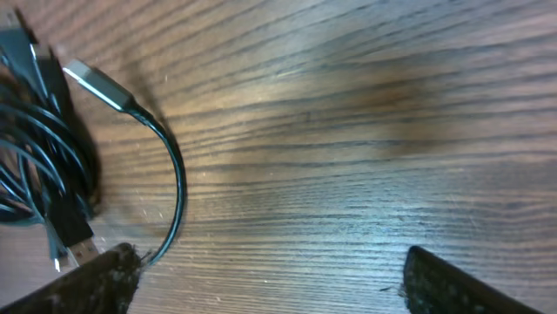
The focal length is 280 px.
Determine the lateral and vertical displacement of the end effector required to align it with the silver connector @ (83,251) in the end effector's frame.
4.6 in to the left and 2.1 in down.

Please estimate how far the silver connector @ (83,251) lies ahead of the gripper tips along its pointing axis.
2.3 in.

